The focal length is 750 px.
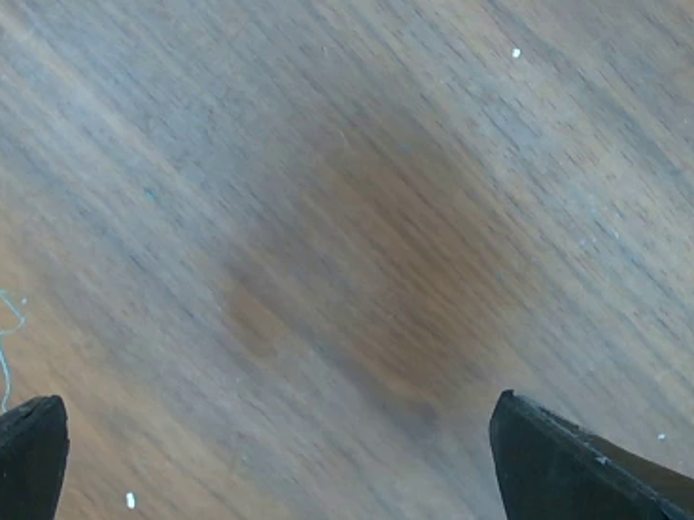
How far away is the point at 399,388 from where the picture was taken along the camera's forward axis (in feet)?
0.71

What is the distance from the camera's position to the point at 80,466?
230 millimetres

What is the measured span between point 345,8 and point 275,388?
10.8 centimetres

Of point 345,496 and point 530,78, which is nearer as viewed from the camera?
point 530,78

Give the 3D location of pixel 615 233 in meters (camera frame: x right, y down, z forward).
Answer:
(0.071, -0.007, 0.205)

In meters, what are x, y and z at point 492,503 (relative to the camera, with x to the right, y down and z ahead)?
(0.043, 0.072, 0.219)

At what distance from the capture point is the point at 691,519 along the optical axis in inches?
3.35

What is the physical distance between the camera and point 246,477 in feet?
0.74

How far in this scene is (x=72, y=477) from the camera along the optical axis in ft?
0.76

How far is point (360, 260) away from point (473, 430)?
0.06 m

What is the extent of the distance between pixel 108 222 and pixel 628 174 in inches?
5.71

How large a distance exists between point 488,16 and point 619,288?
8.0 centimetres

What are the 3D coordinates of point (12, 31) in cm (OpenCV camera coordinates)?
(-9.7, -6.6, 21.2)

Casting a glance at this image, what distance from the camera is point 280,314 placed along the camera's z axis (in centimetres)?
21.7

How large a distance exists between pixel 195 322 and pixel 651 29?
0.14m

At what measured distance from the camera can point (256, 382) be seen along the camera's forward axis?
0.22 meters

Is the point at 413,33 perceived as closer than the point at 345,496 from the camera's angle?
Yes

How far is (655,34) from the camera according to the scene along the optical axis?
0.649 ft

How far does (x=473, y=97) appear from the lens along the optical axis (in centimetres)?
20.4
